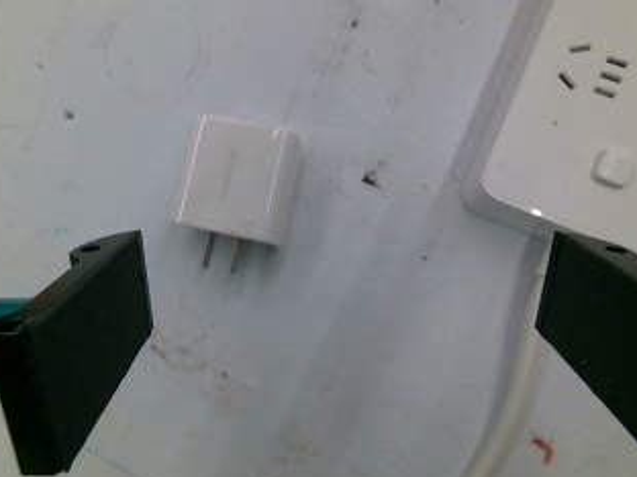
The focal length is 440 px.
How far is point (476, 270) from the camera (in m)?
0.20
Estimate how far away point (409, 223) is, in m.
0.20
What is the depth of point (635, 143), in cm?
16.4
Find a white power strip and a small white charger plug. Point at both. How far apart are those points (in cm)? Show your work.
White power strip: at (627, 123), depth ≈ 16.5 cm
Small white charger plug: at (237, 182), depth ≈ 18.3 cm
Gap across the image ≈ 15.0 cm
Depth gap = 18.3 - 16.5 = 1.8 cm
Distance = √(gap across the image² + depth gap²) = √(15.0² + 1.8²) = 15.1 cm
